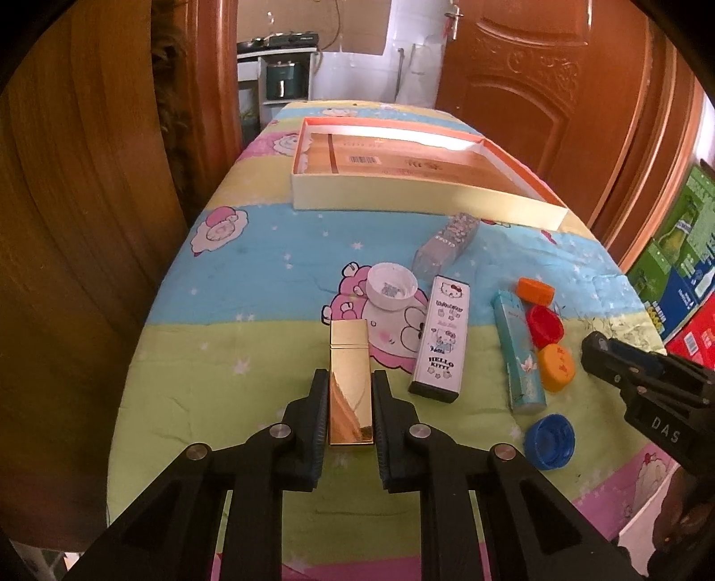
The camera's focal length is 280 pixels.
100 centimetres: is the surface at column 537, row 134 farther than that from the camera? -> no
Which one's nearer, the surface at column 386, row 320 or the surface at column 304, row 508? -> the surface at column 304, row 508
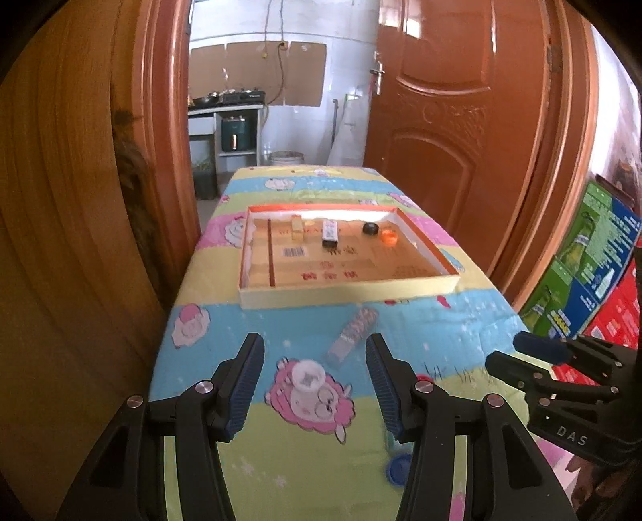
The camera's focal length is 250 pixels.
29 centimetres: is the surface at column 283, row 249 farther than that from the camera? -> yes
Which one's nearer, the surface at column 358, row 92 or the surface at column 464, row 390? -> the surface at column 464, row 390
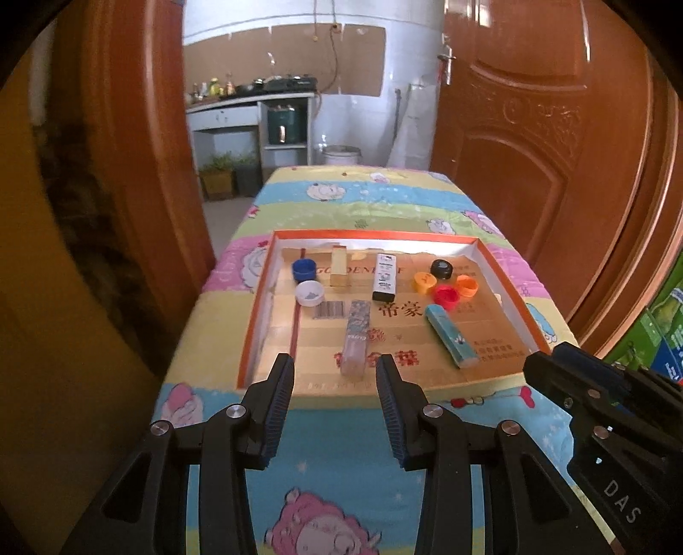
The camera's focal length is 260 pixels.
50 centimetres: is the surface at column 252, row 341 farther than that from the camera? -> no
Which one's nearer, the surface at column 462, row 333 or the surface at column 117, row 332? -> the surface at column 117, row 332
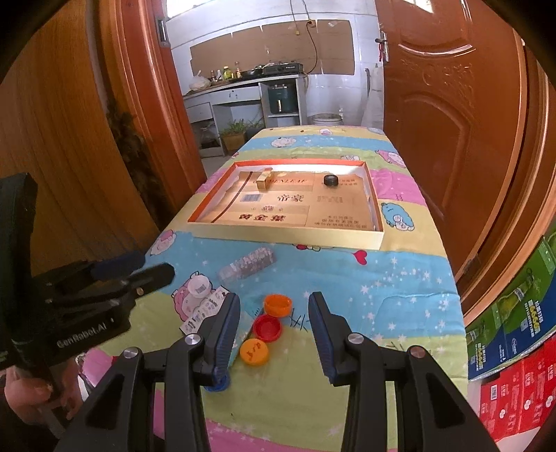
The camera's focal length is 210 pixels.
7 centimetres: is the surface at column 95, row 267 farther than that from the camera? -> yes
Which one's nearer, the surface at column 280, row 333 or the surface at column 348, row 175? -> the surface at column 280, row 333
